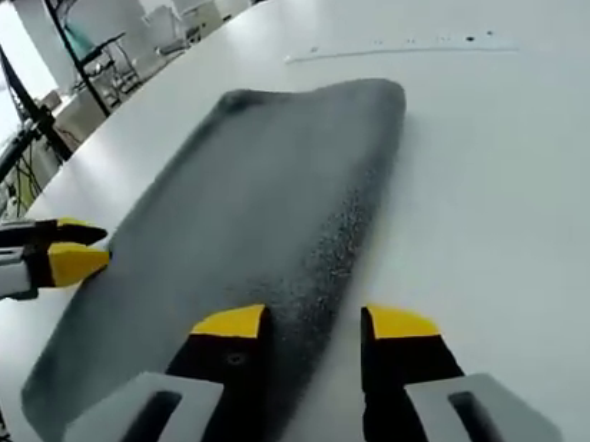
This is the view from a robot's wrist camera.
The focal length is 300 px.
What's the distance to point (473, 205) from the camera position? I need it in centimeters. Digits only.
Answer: 14.2
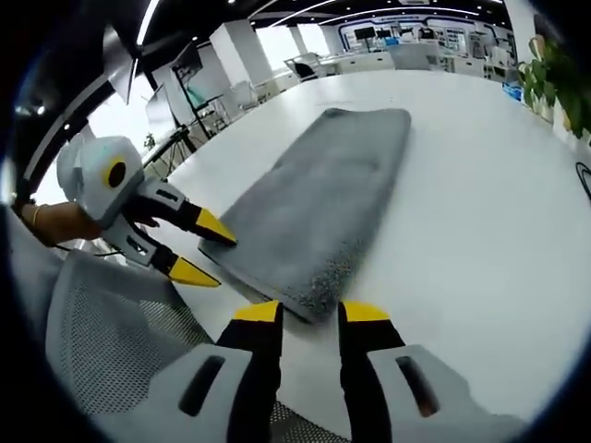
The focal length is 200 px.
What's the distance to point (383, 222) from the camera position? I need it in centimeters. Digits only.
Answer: 17.6
